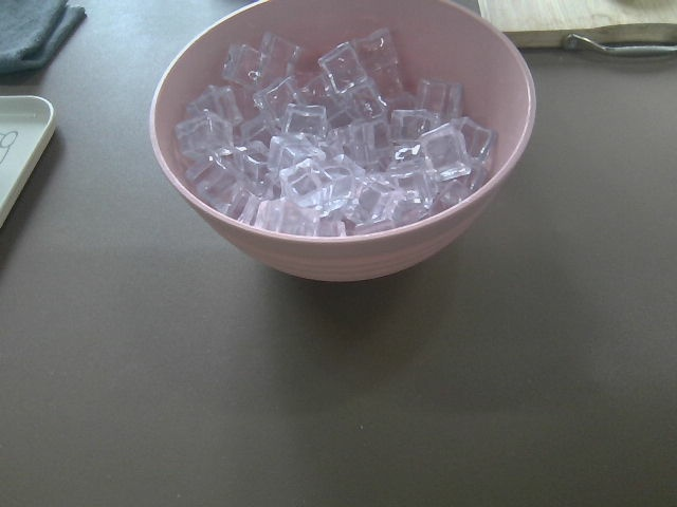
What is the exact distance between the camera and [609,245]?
1.035 feet

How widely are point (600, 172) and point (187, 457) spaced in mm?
323

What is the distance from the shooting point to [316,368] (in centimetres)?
28.7

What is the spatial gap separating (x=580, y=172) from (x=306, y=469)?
26.8 cm

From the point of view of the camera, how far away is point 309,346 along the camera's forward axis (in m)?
0.294

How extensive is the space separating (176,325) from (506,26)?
0.355 m

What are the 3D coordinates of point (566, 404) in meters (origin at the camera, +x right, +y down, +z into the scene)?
(0.124, 0.081, 0.269)

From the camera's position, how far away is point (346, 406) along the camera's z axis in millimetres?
276

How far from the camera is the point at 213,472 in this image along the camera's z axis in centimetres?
26.2

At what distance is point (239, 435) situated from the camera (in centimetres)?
27.1

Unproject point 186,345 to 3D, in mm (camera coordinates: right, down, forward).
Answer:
(-93, 54, 299)

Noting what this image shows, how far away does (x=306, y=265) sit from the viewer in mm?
227

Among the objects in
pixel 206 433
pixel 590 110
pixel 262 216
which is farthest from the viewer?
pixel 590 110

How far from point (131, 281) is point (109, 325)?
0.032 m

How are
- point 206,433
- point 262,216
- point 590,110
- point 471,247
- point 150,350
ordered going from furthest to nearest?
1. point 590,110
2. point 471,247
3. point 150,350
4. point 206,433
5. point 262,216

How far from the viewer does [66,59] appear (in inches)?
17.07

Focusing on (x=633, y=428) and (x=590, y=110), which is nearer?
(x=633, y=428)

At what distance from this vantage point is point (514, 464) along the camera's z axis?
0.256 m

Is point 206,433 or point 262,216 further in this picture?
point 206,433

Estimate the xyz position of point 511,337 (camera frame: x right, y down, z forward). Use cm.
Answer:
(10.2, 4.8, 29.0)

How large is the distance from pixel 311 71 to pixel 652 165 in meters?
0.245

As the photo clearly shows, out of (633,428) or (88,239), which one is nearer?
(633,428)

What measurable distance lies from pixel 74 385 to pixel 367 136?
23.0 cm
